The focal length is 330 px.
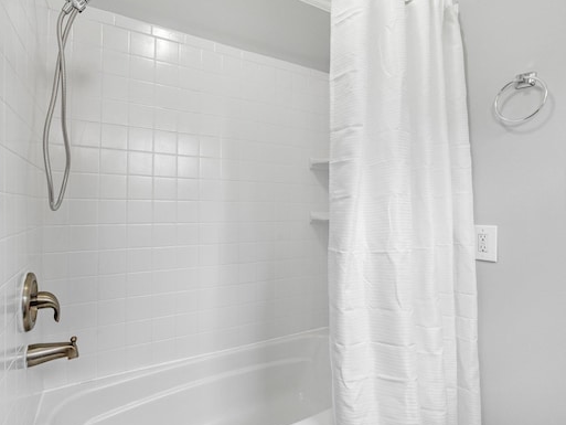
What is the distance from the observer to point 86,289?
4.52 feet

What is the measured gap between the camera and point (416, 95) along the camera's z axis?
3.56 ft

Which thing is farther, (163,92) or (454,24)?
(163,92)

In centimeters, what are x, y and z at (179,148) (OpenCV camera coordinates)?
(-51, -31, 160)

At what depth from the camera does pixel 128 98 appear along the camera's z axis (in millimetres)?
1461

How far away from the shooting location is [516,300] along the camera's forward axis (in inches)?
44.1

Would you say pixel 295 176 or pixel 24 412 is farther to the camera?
pixel 295 176

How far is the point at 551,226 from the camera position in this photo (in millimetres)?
1048

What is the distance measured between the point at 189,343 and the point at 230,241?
54 centimetres

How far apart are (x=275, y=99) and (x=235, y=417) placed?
1713 millimetres

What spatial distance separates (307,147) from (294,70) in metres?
0.47

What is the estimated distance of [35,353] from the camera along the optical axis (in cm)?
87

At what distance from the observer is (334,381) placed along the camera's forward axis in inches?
38.2

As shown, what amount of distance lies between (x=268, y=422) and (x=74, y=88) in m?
1.82

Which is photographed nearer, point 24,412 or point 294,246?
point 24,412

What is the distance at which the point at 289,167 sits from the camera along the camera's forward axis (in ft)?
6.65

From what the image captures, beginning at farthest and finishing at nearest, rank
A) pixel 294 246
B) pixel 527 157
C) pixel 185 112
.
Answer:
pixel 294 246
pixel 185 112
pixel 527 157

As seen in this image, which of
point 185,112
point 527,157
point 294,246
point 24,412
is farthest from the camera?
point 294,246

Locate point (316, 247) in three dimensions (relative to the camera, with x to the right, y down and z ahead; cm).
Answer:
(21, 22, 215)

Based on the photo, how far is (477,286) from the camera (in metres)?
1.21

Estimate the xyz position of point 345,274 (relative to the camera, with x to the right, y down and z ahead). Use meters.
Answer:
(0.17, 0.17, 0.94)

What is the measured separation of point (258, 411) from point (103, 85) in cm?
174

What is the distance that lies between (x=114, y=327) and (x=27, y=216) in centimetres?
71
